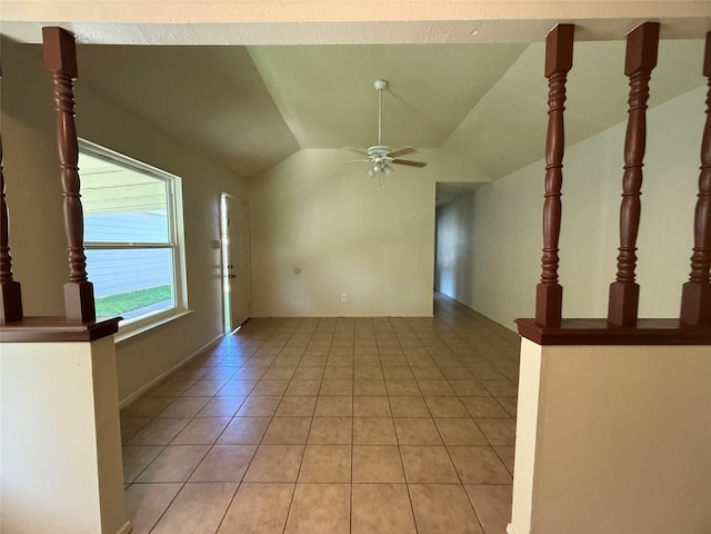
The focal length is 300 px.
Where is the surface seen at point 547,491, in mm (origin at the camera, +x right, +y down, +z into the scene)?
(788, 920, 1223)

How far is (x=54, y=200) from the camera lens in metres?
1.82

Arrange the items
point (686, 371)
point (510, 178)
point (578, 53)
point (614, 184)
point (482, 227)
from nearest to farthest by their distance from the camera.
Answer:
point (686, 371) → point (578, 53) → point (614, 184) → point (510, 178) → point (482, 227)

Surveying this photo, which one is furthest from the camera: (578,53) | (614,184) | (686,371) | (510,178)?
(510,178)

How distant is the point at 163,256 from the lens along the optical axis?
3.11m

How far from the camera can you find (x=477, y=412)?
2311 millimetres

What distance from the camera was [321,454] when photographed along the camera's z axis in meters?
1.85

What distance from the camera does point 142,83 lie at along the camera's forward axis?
7.25 ft

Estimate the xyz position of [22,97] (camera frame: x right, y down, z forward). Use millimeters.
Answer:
(-1828, -931, 1635)

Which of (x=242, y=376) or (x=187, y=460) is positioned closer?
(x=187, y=460)

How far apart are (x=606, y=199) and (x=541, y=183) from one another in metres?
1.09

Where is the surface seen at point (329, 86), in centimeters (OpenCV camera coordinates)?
(-26, -183, 302)

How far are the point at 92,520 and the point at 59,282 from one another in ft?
4.41

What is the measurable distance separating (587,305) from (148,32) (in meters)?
3.91

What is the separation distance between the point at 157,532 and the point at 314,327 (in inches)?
132

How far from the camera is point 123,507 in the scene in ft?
4.47

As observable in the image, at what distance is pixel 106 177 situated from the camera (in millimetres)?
2369

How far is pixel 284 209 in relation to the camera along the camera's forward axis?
516 cm

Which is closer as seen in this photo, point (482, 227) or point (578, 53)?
point (578, 53)

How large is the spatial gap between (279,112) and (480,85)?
223 cm

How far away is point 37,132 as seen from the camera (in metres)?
1.72

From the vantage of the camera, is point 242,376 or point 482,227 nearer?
point 242,376

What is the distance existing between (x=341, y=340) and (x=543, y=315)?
123 inches
